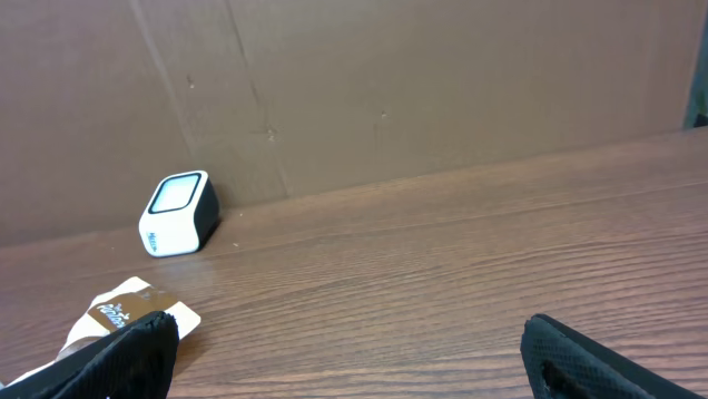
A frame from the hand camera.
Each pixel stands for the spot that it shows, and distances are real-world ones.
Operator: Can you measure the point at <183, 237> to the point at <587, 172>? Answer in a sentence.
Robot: The segment joining the point at <183, 237> and the point at <587, 172> has a length of 23.5 inches.
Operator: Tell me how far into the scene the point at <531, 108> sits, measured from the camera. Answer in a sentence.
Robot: The z-distance from the camera to the point at <531, 108> is 22.5 inches.
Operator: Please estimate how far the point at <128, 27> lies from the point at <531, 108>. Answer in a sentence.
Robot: Going straight from the point at <128, 27> to the point at <531, 108> covers 25.1 inches.
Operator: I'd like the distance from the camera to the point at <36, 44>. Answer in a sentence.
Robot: From the lens, the point at <36, 44> is about 22.0 inches away.
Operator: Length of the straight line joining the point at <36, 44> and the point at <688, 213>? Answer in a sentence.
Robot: Between the point at <36, 44> and the point at <688, 213>, the distance is 36.2 inches.
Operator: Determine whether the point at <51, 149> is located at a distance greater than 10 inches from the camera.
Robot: Yes.
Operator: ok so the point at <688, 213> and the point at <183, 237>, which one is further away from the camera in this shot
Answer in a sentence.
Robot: Measured from the camera, the farther of the point at <688, 213> and the point at <183, 237> is the point at <183, 237>.
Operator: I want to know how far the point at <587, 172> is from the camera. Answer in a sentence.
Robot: Seen from the camera, the point at <587, 172> lies at a depth of 20.5 inches.
